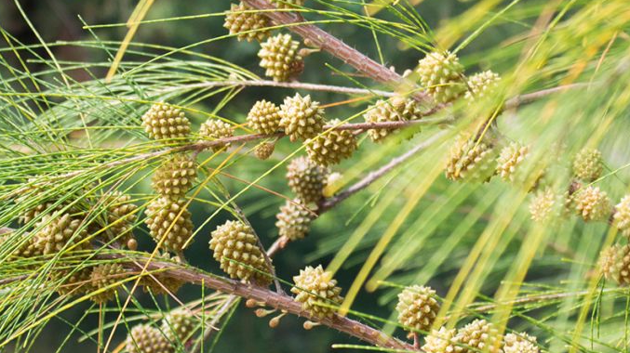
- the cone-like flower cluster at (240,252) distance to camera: 36.8 centimeters
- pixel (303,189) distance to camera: 38.5 centimeters
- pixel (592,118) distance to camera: 28.3 centimeters
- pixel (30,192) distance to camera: 36.6 centimeters
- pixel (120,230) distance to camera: 37.6 centimeters
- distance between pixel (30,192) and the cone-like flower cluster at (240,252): 5.1 centimeters
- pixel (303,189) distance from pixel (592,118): 11.1 centimeters
